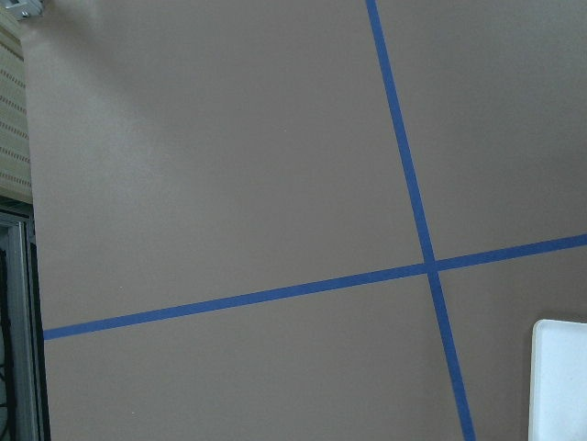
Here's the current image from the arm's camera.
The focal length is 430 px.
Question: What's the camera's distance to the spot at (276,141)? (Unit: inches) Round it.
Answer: 17 inches

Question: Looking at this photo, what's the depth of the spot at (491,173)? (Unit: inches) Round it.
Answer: 16 inches

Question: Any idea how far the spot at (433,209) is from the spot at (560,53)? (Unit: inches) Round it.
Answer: 8 inches

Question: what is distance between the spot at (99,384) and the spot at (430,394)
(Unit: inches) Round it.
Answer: 12 inches

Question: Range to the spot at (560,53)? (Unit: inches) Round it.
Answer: 16 inches

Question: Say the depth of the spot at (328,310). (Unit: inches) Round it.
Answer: 16 inches

